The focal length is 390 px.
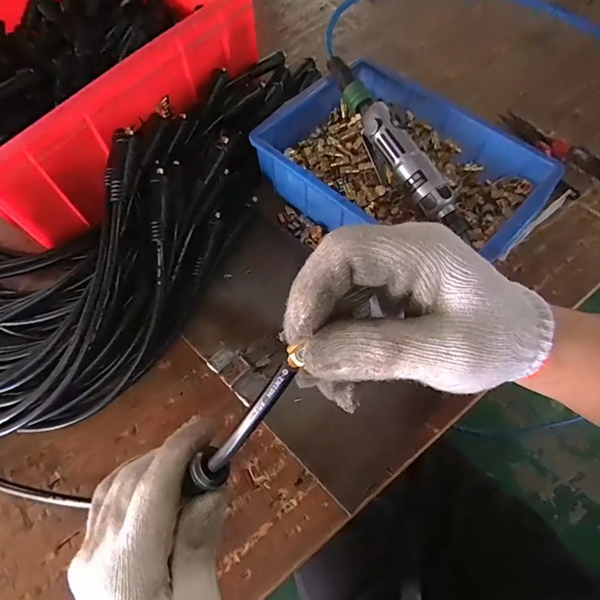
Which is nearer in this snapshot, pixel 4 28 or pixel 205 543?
pixel 205 543

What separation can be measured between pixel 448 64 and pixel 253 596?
0.863 m

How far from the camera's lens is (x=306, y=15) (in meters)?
0.686

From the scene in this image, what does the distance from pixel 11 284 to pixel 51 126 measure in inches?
7.56

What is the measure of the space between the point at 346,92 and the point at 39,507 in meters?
0.538

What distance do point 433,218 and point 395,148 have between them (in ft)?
0.291

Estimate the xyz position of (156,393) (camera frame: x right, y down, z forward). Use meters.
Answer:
(-0.149, 0.097, 0.402)

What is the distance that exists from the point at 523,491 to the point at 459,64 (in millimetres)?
1024

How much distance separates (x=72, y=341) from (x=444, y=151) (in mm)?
462

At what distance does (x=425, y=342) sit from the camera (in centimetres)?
16.8

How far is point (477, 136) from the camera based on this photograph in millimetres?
455

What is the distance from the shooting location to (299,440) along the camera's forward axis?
361 millimetres

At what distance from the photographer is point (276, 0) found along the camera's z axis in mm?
707

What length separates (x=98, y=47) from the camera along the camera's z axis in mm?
526

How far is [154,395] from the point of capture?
0.401m

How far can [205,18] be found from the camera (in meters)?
0.450

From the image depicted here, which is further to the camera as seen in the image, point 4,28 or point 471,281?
point 4,28

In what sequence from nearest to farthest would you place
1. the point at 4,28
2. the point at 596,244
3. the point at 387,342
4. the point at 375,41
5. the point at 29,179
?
the point at 387,342
the point at 29,179
the point at 596,244
the point at 4,28
the point at 375,41

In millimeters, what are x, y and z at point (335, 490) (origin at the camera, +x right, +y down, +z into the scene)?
(31, 171, 346)

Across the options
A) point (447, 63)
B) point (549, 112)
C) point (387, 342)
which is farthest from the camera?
point (447, 63)

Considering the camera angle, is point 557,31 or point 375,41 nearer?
point 557,31

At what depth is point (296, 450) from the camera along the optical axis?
0.358 m

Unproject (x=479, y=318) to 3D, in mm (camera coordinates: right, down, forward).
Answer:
(80, 8, 172)
